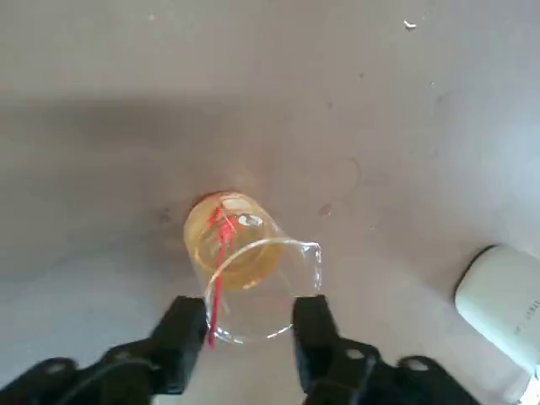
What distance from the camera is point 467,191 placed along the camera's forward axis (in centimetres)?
38.4

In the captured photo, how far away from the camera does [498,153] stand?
14.93 inches

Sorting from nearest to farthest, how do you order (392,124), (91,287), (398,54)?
(91,287)
(398,54)
(392,124)

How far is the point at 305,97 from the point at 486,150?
0.24 m

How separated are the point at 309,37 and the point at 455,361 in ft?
1.87

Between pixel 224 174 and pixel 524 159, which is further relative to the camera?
pixel 524 159

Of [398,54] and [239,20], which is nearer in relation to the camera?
[239,20]

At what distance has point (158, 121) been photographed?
0.746ft

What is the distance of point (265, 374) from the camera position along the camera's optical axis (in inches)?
14.75

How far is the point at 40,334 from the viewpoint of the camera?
25.4 cm

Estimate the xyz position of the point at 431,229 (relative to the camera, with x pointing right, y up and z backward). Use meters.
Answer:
(0.189, -0.028, -0.387)

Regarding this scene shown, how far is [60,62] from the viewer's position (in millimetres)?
194

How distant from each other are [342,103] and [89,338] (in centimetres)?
29.2

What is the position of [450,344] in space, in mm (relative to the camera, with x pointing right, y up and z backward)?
(283, -221, -516)

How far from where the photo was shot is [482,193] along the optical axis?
39.7 cm

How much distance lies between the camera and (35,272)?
0.771 feet

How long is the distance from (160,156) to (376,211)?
22.1cm

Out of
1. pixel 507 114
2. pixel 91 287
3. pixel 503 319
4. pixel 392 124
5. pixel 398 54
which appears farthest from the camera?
pixel 503 319

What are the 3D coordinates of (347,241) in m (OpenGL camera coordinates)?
(0.078, -0.037, -0.341)

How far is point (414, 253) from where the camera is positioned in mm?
392

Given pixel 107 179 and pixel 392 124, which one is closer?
pixel 107 179

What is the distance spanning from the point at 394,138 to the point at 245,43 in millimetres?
167

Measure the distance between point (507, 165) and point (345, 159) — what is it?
0.784ft
